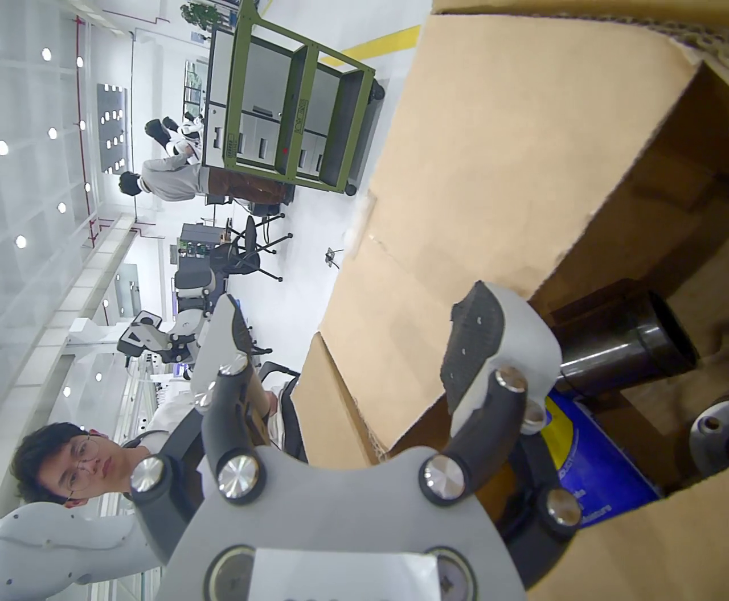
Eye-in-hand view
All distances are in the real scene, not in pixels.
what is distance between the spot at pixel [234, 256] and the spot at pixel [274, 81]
About 165.7 cm, straight-line.
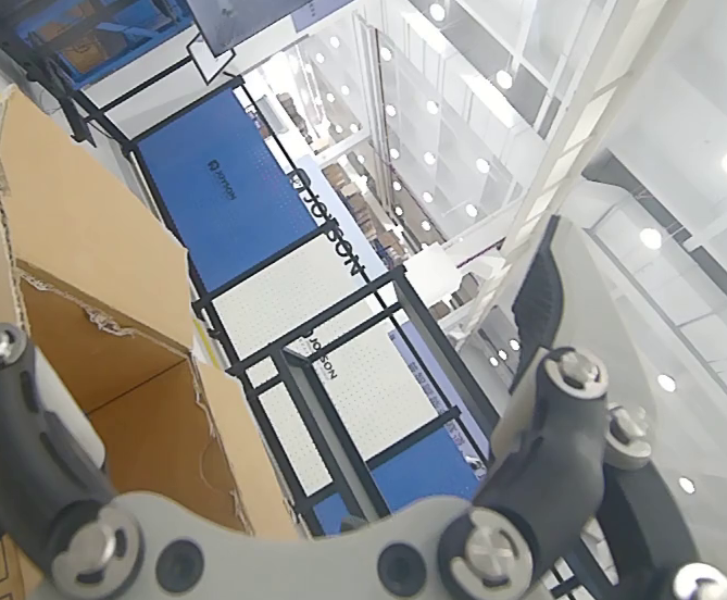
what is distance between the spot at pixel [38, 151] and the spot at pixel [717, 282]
About 724.2 cm, straight-line.
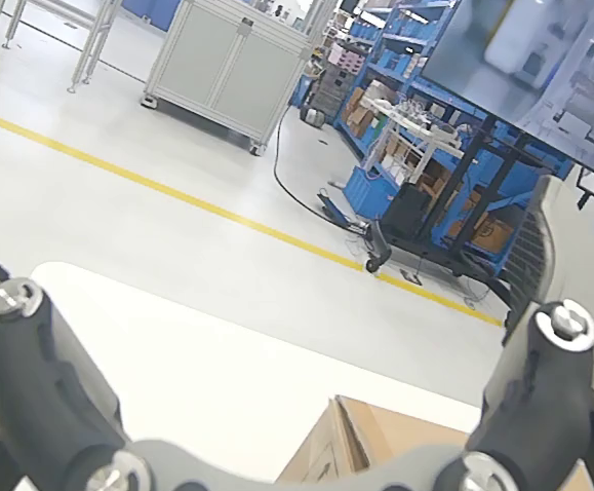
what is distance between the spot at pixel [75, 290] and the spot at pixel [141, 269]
About 126.4 cm, straight-line.
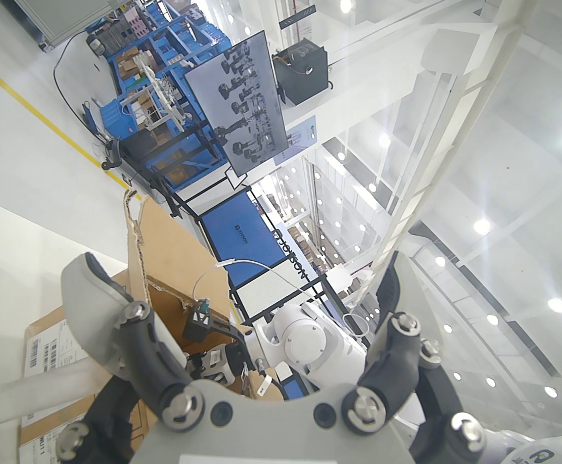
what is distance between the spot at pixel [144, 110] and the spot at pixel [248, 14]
About 431.9 cm, straight-line.
